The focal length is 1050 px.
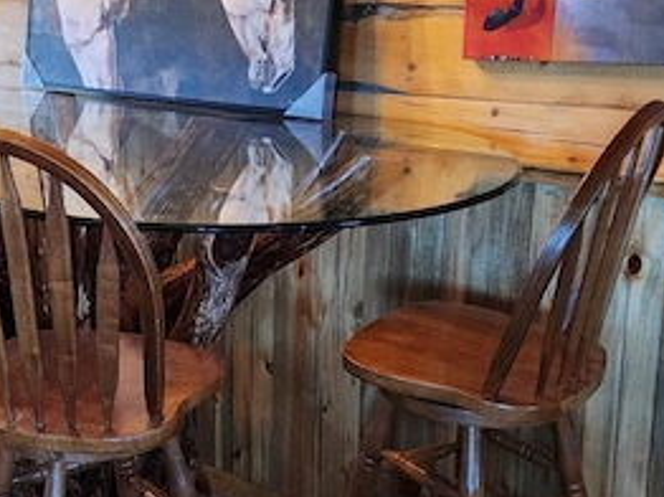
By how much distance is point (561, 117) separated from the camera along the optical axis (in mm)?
2043

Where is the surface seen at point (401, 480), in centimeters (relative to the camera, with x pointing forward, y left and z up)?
(238, -15, -51)

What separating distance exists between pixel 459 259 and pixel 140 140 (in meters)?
0.69

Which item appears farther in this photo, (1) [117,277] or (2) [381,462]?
(2) [381,462]

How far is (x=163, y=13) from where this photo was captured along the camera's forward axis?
243 cm

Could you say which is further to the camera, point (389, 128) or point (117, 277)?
point (389, 128)

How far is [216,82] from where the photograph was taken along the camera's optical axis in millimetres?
2374

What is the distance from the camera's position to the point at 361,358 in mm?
1771

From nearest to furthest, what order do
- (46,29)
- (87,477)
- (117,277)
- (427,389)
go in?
1. (117,277)
2. (427,389)
3. (87,477)
4. (46,29)

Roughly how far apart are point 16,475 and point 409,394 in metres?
0.67

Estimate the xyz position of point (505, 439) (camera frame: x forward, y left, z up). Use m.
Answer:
(1.99, -0.31, -0.35)

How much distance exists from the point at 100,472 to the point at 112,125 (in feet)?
2.46

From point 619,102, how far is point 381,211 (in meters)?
0.62

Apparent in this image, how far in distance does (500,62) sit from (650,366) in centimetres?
63

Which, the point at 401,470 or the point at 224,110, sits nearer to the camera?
the point at 401,470

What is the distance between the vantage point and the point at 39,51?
271 centimetres

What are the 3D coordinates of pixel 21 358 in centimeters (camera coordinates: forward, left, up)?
(142, 43, -15)

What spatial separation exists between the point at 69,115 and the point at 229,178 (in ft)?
2.53

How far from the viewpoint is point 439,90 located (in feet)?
7.12

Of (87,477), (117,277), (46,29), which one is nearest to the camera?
(117,277)

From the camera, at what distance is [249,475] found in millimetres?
2647

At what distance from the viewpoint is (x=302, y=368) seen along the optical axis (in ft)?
8.17

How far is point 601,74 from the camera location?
198 cm
